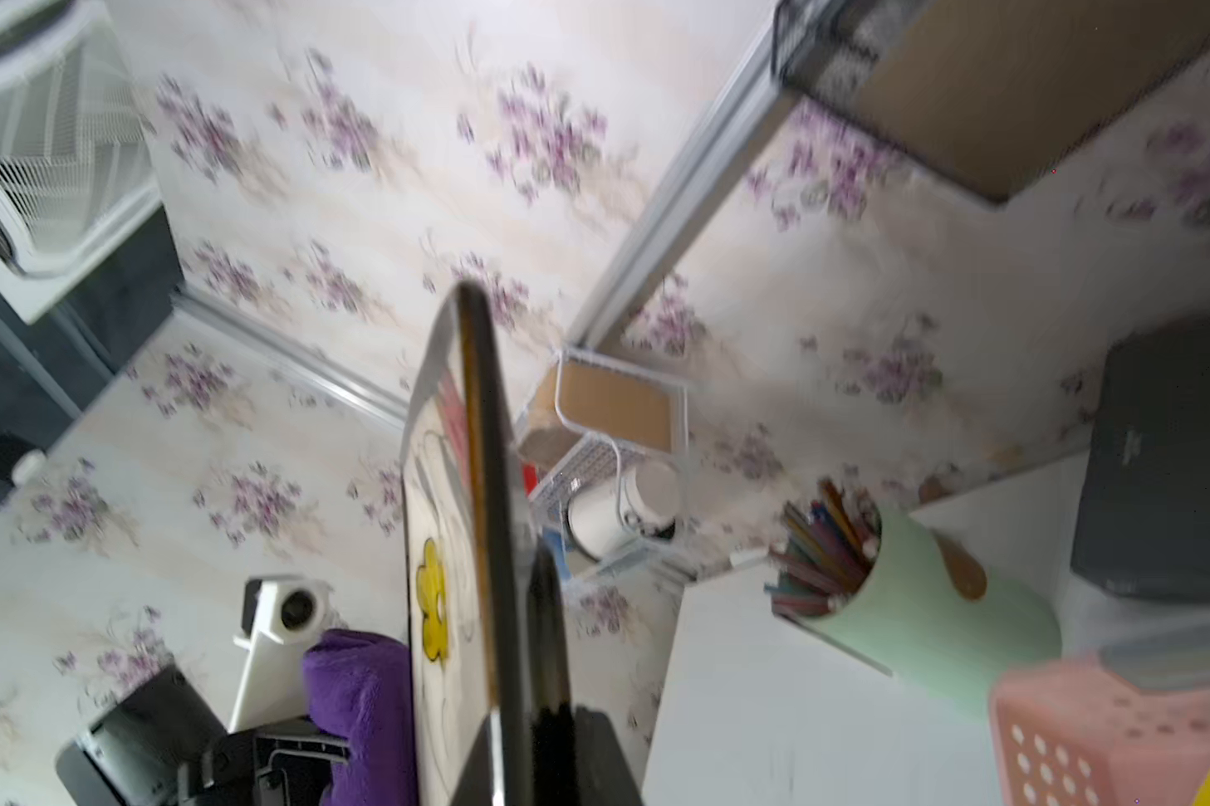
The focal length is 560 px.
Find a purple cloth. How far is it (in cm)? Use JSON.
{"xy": [360, 666], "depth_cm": 25.4}
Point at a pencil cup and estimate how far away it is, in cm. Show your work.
Position in the image: (947, 624)
Edge pixels: (907, 679), (976, 563)
Size in pixels = sqrt((976 - 907)**2 + (679 - 563)**2) = 135 px
Actual size ~ 9.4 cm
Distance = focal length * actual size / size in pixels = 560 * 9.4 / 135 = 39.0 cm
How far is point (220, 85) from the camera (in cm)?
56.2
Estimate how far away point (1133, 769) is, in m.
0.33
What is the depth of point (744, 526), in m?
0.81
